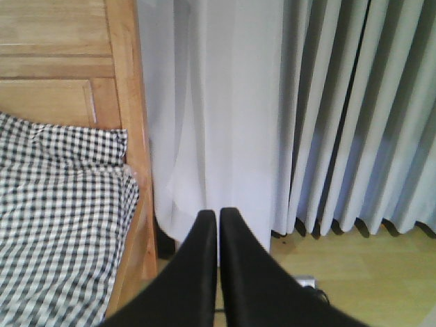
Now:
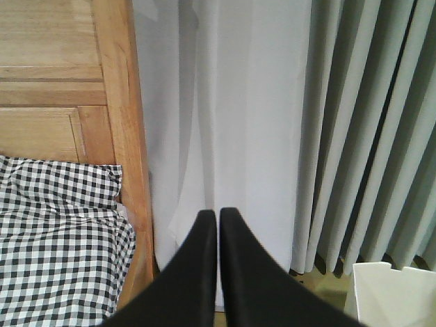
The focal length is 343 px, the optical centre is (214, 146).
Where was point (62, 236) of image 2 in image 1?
[82, 181]
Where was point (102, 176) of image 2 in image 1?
[110, 139]
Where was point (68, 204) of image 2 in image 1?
[83, 160]
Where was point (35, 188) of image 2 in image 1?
[55, 147]
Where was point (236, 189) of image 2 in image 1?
[224, 153]
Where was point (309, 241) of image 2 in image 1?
[289, 205]
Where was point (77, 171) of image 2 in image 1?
[89, 134]
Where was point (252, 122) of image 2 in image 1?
[237, 94]
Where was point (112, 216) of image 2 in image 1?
[119, 171]
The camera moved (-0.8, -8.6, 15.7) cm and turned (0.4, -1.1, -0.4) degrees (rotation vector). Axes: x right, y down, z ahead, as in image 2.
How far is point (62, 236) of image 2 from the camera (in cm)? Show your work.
Same point in image 1: (82, 181)
Lens distortion: small
Corrected for the turn = (82, 181) rotated by (-0.4, 1.1, 0.4) degrees = (89, 182)
Parallax in y = 182 - 236 = -54 px
Pixels from centre = 182 - 146 = 36 px
Depth = (focal length · move down - pixels from centre · move ahead) / parallax = (343 · (-8.6) - 36 · 15.7) / (-54) = (-2949.8 - 565.2) / (-54) = -3515 / (-54) = 65.1 cm
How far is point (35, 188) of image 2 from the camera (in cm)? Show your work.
Same point in image 1: (55, 147)
Lens distortion: small
Corrected for the turn = (55, 147) rotated by (-0.4, 1.1, 0.4) degrees = (63, 148)
Parallax in y = 148 - 188 = -40 px
Pixels from centre = 148 - 146 = 2 px
Depth = (focal length · move down - pixels from centre · move ahead) / parallax = (343 · (-8.6) - 2 · 15.7) / (-40) = (-2949.8 - 31.4) / (-40) = -2981.2 / (-40) = 74.5 cm
